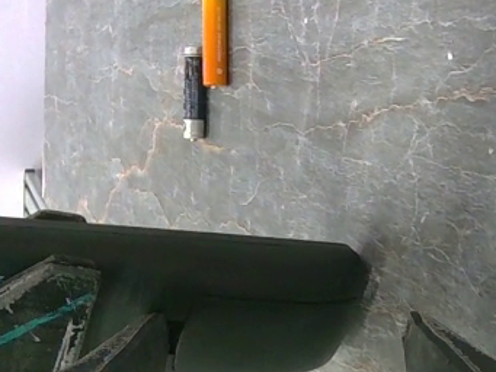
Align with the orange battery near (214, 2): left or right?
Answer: My answer: left.
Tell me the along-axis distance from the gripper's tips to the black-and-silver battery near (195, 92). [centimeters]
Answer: About 14.6 centimeters.
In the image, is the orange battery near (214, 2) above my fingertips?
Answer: Yes.
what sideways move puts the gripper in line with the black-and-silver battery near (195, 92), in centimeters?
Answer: 4.0 centimeters left, more or less.
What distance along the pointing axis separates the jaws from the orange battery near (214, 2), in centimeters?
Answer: 15.4 centimeters ahead.
